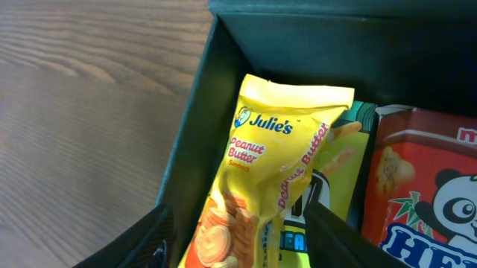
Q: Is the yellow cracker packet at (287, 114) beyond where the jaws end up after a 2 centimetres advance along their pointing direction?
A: yes
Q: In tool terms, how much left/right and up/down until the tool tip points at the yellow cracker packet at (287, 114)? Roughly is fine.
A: 2 centimetres to the right, 3 centimetres up
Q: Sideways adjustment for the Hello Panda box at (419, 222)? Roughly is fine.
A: 7 centimetres to the right
